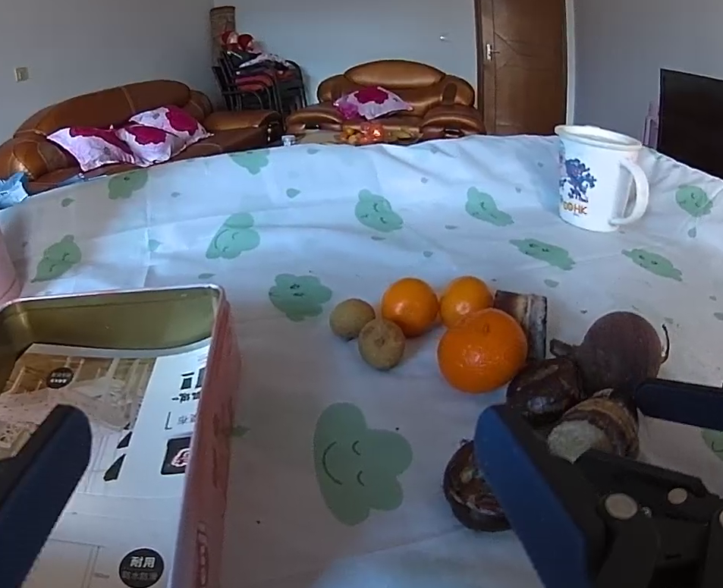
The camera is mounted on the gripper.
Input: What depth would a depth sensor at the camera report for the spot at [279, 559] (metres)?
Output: 0.15
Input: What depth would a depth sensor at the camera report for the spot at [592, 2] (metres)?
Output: 2.95
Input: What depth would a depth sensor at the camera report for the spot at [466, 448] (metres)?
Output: 0.18
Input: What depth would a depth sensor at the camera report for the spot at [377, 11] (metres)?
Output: 3.75
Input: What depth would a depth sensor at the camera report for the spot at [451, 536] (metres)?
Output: 0.16
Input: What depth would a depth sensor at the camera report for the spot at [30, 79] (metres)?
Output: 2.10
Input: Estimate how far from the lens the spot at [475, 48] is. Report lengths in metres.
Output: 3.79
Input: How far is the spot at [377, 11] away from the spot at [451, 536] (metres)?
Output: 4.49
